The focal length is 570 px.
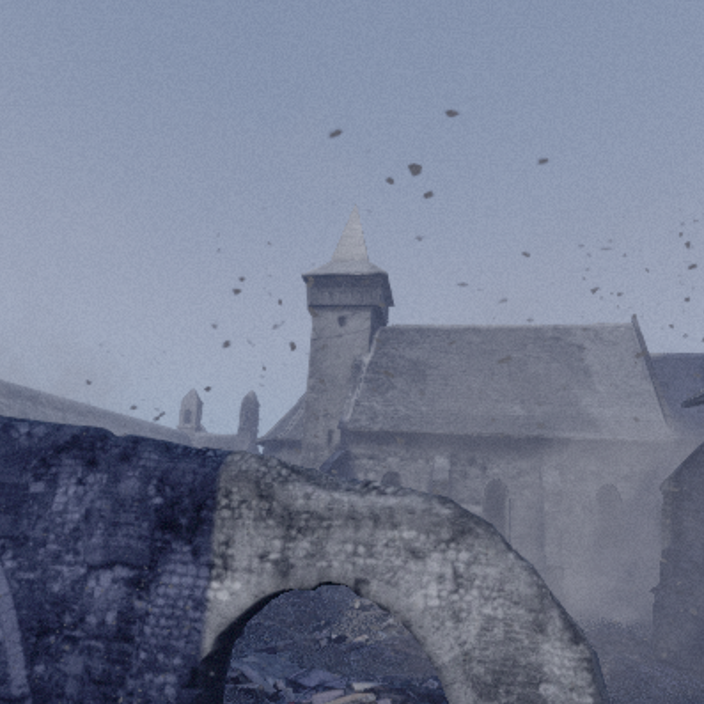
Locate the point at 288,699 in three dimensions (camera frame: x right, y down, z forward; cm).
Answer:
(-124, 672, 1023)

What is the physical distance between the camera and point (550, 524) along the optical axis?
2168 centimetres

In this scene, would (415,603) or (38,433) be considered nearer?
(415,603)

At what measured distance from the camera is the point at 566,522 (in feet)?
74.1

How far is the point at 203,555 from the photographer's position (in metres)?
6.38

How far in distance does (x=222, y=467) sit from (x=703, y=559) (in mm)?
13560

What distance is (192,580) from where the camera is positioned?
20.8 ft

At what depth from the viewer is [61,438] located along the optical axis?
23.9 feet

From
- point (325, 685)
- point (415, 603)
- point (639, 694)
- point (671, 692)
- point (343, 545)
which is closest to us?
point (415, 603)

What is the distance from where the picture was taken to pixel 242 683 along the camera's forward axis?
33.2ft

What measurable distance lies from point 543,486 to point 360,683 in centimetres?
1405

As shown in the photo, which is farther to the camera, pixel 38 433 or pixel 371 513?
pixel 38 433

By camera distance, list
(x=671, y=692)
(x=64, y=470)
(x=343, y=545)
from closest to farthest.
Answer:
(x=343, y=545) → (x=64, y=470) → (x=671, y=692)

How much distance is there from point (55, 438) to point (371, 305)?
22735 mm

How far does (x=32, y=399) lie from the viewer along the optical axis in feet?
103

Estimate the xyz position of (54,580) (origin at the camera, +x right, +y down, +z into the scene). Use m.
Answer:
(-3.78, 2.91, 6.74)

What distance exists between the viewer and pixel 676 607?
1451 centimetres

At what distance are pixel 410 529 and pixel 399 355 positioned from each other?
74.9 ft

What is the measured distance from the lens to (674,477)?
50.3ft

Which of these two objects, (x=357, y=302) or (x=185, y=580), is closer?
(x=185, y=580)

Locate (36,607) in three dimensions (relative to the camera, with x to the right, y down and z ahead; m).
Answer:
(-4.01, 3.24, 6.70)

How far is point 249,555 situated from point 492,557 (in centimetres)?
269

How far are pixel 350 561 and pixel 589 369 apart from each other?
908 inches
